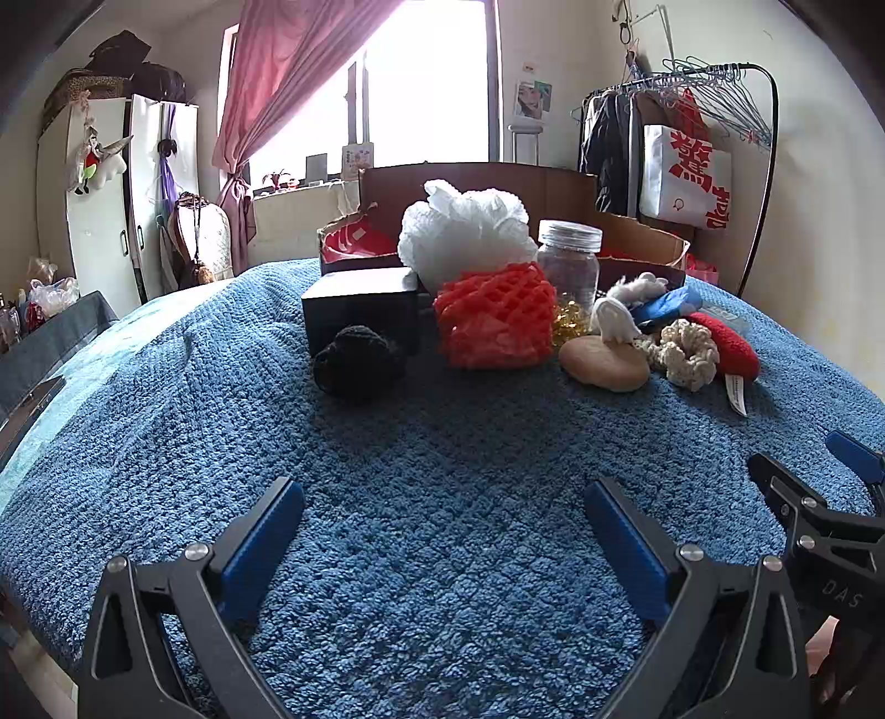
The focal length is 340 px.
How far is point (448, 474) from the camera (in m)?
0.118
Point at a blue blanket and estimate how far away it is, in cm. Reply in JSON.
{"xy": [443, 459], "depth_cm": 12.4}
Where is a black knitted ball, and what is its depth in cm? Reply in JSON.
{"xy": [357, 360], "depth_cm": 14.6}
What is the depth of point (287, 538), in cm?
8.8
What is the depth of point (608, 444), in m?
0.129
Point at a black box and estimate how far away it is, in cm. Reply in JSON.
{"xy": [360, 310], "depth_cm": 18.4}
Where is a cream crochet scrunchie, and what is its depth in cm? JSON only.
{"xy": [689, 354], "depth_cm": 16.1}
